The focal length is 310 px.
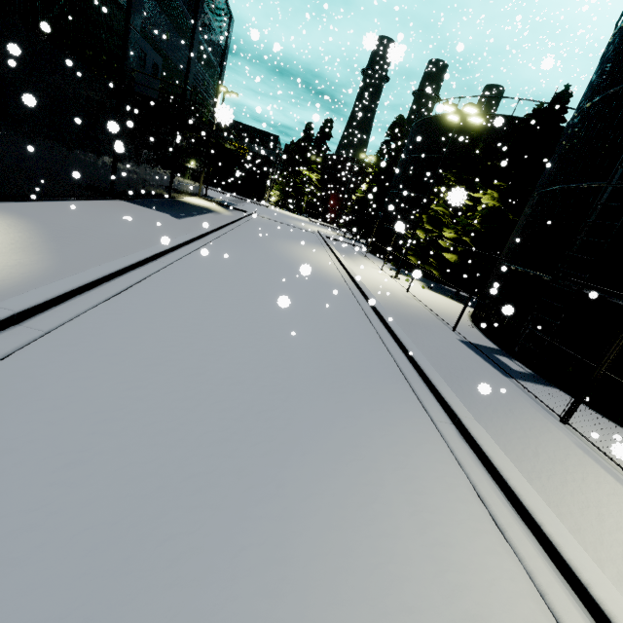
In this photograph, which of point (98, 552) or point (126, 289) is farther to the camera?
point (126, 289)

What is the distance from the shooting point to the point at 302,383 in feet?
18.4

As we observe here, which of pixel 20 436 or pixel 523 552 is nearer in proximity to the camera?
pixel 20 436

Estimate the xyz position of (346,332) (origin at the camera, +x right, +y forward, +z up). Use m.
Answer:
(0.96, 8.70, -0.58)

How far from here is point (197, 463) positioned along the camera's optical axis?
3.43 metres

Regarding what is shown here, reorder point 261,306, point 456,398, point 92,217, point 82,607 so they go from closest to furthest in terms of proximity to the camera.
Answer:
point 82,607 → point 456,398 → point 261,306 → point 92,217

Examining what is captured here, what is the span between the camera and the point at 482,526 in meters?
3.86

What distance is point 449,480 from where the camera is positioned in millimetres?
4414

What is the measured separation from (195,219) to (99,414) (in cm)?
1788

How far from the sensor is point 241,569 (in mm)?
2635

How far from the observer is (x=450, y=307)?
16750mm

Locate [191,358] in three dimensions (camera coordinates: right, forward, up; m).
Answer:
(-2.02, 5.25, -0.80)

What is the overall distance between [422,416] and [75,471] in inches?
204

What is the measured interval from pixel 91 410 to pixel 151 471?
3.82 feet

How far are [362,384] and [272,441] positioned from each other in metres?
2.68

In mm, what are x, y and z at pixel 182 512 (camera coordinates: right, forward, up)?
(-1206, 2912, -1879)

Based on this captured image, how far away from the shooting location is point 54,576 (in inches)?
88.2

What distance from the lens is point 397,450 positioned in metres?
4.67

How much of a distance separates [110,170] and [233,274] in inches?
413

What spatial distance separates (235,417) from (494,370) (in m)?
8.08

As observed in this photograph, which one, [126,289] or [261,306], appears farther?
[261,306]

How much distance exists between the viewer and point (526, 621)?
295 cm

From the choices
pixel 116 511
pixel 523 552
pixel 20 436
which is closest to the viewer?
pixel 116 511
